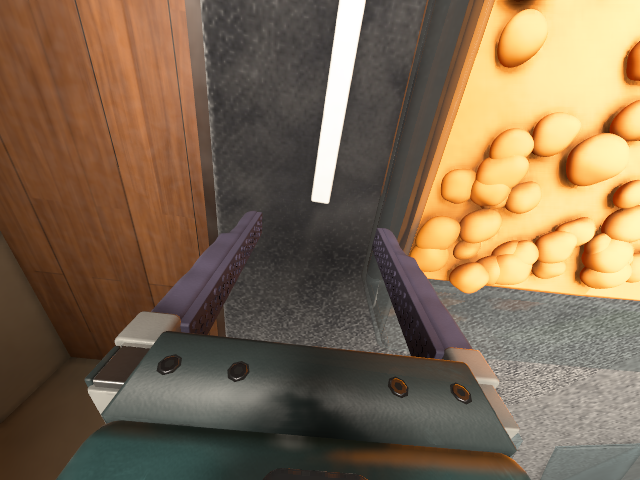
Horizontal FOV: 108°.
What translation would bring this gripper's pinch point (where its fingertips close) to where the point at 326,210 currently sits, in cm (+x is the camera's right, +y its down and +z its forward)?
(0.7, -2.2, 6.3)

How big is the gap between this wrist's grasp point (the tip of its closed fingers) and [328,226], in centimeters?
7.2

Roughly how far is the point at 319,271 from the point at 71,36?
115.0cm

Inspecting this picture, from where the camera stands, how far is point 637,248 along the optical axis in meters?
0.213

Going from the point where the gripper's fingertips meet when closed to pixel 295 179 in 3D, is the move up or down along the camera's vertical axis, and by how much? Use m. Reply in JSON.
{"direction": "up", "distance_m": 0.050}

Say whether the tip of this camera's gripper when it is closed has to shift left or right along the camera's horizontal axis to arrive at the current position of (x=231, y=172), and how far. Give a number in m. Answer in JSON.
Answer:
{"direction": "left", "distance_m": 0.081}

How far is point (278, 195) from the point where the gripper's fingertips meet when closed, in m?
0.078

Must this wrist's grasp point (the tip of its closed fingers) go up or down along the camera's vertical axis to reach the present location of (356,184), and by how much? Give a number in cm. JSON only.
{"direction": "up", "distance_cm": 4.5}

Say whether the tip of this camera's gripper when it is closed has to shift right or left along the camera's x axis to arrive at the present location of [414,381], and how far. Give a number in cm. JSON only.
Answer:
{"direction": "right", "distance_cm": 2.4}

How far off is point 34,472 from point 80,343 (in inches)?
23.29

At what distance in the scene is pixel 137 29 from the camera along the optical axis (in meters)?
0.733

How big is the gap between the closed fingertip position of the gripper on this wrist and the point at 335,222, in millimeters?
72

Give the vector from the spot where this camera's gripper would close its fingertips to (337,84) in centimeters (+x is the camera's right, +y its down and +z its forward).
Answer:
(1.4, -11.2, 1.1)

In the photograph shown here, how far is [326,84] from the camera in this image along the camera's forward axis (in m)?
0.183

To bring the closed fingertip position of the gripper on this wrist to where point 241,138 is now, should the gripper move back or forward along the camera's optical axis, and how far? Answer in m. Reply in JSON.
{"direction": "forward", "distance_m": 0.034}

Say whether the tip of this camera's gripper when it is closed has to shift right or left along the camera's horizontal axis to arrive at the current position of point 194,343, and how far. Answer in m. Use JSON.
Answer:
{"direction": "left", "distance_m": 0.030}

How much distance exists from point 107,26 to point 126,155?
394 mm

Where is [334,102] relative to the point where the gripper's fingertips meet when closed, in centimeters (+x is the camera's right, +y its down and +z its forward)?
(1.2, -10.2, 1.6)

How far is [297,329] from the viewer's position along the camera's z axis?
12.19 inches

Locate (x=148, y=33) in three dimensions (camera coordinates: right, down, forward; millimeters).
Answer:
(-542, -653, 738)
